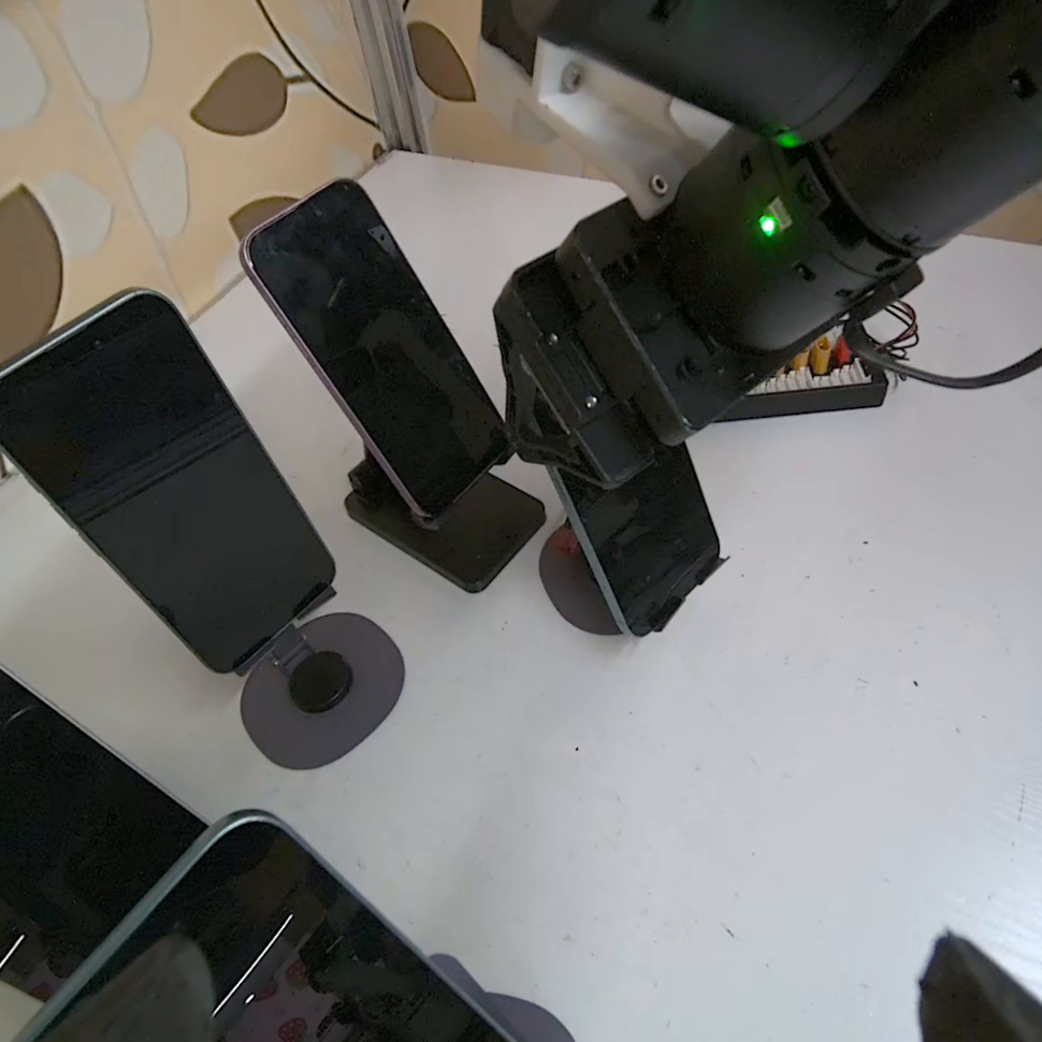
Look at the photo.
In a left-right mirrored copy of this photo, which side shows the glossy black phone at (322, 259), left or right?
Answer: right
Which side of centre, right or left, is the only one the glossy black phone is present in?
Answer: left
